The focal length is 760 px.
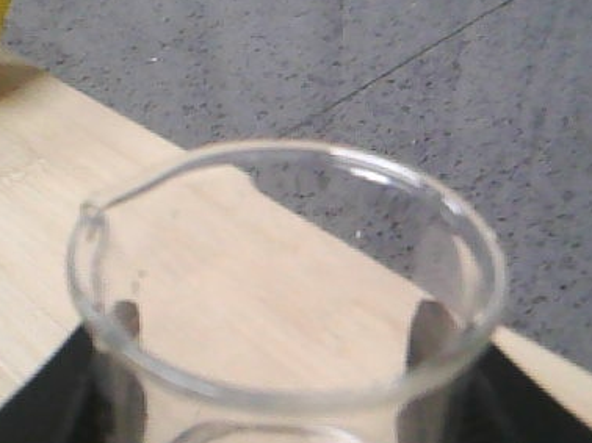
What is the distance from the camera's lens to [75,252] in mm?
211

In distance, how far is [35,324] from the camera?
20.6 centimetres

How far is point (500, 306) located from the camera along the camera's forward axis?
5.48 inches

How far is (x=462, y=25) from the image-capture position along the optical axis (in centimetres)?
38.7

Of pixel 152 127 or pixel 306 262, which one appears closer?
pixel 306 262

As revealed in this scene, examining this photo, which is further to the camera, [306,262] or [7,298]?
[7,298]

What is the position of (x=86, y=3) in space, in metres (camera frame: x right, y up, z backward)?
(-0.116, 0.120, -0.414)

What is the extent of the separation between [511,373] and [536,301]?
0.477 ft

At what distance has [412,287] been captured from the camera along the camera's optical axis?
0.128m

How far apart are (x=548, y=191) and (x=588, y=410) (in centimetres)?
11.2

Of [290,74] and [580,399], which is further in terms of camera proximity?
[290,74]

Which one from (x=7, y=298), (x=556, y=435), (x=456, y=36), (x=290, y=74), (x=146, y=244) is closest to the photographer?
(x=556, y=435)

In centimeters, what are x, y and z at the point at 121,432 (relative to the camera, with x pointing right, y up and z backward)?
(-2.1, -2.5, -9.5)

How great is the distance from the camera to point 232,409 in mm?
80

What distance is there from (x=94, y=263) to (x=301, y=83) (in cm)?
25.2

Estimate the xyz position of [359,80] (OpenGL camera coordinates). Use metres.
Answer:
(0.029, 0.064, -0.344)

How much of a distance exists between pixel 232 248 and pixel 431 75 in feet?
0.790

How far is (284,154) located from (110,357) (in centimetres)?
4.0

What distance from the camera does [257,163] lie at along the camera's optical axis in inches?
4.65

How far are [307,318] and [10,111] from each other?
19.6 centimetres

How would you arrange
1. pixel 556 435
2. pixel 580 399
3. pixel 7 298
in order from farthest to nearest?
pixel 7 298 → pixel 580 399 → pixel 556 435

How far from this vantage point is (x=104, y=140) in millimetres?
273

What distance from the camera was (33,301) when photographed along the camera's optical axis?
0.213m
